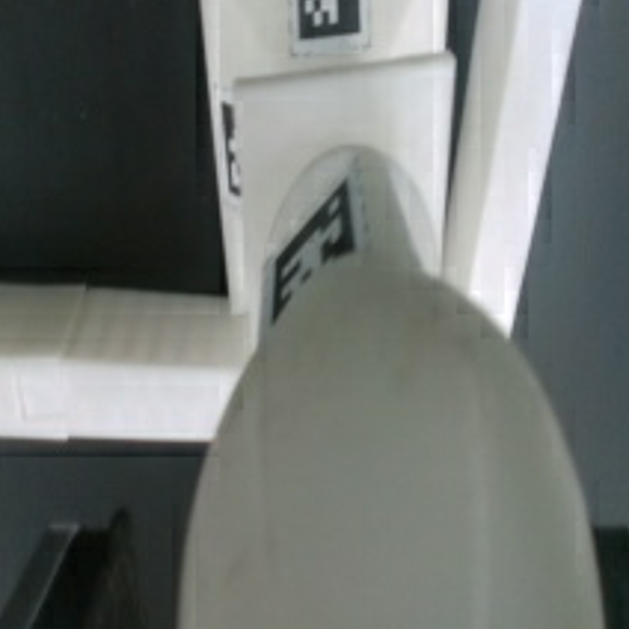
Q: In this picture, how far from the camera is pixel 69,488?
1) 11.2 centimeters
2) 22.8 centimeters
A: 2) 22.8 centimeters
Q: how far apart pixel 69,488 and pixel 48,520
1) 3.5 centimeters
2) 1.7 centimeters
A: 2) 1.7 centimeters
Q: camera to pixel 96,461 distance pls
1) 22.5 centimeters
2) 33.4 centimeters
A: 1) 22.5 centimeters
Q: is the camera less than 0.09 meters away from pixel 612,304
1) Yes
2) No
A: 2) No
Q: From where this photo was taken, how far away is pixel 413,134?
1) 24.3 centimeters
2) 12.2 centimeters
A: 2) 12.2 centimeters
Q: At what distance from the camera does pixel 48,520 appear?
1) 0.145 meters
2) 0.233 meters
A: 2) 0.233 meters
